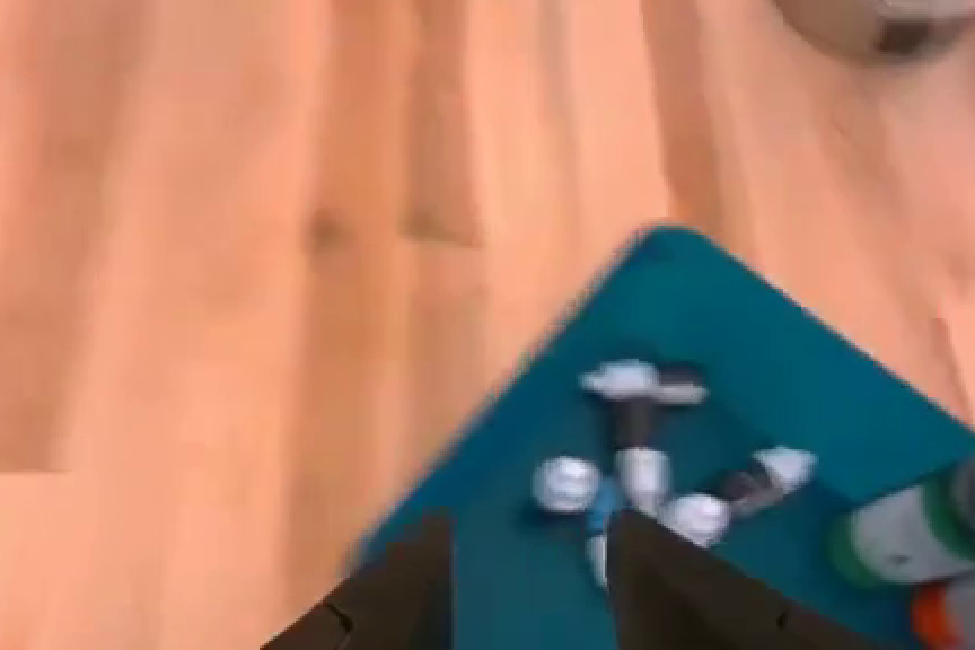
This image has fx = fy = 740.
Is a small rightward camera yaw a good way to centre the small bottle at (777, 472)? yes
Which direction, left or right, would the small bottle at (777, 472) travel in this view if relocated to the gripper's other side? left
